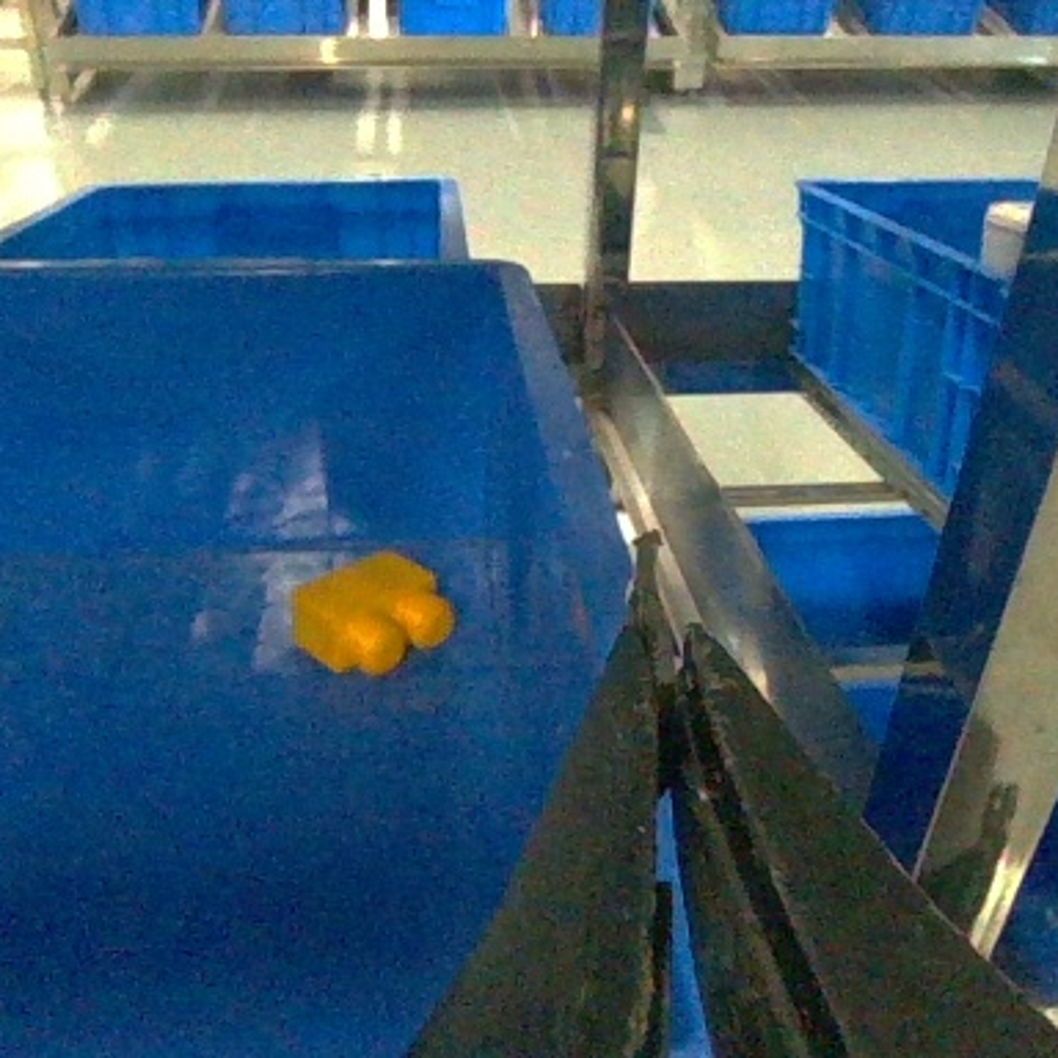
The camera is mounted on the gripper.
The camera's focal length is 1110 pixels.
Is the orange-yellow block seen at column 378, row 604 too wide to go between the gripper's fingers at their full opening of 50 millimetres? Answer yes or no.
Yes

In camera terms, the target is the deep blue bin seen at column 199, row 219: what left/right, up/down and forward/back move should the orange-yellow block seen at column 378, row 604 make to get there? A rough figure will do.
Left by 242 millimetres; up by 275 millimetres; forward by 462 millimetres

